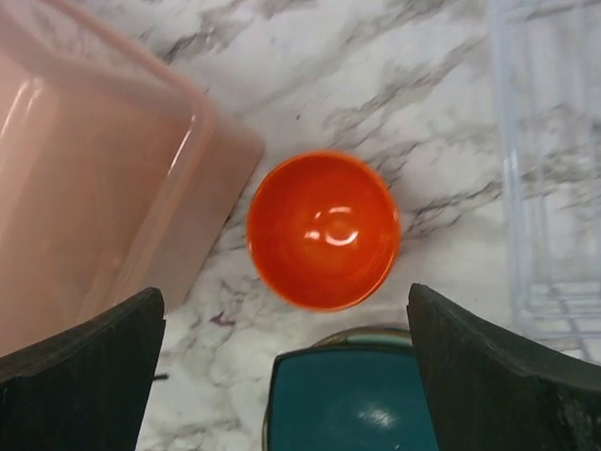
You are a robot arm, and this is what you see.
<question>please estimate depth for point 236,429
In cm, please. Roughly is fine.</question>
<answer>39 centimetres</answer>
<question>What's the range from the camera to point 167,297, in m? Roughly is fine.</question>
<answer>0.36 metres</answer>
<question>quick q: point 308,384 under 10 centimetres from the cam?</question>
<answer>no</answer>
